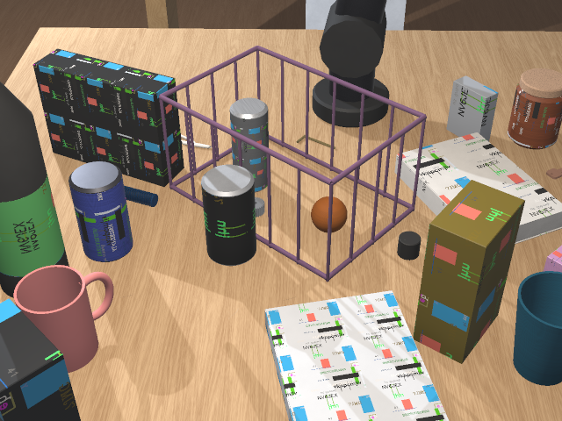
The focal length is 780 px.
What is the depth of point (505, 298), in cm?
97.6
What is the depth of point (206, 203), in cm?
97.2
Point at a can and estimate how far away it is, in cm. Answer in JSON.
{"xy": [255, 128], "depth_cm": 107.7}
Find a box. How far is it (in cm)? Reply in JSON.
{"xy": [466, 268], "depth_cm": 81.4}
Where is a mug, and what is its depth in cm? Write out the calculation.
Position in the image: (68, 319)
Endpoints: (43, 267), (97, 335)
Size in the image = √((97 − 43)² + (335 − 267)²) = 87 px
True size ≈ 9.9 cm
Depth = focal length × true size ÷ size in the image = 780 × 9.9 ÷ 87 = 88.8 cm
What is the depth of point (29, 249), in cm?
93.3
